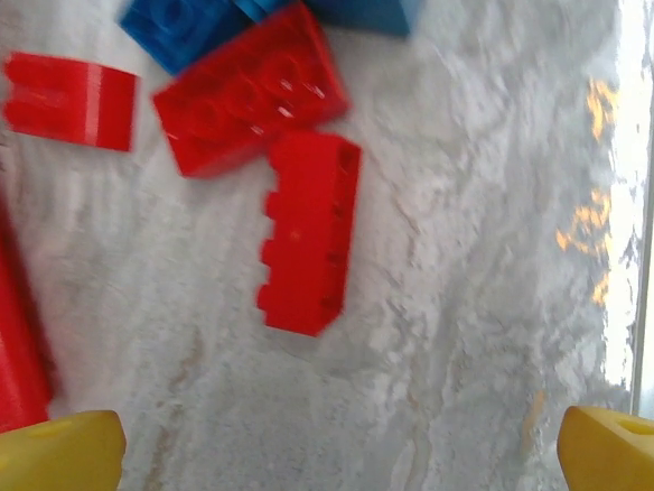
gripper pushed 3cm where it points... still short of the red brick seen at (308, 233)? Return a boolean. True
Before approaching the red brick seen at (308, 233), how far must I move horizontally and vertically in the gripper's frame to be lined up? 1.0cm to the left, 2.2cm up
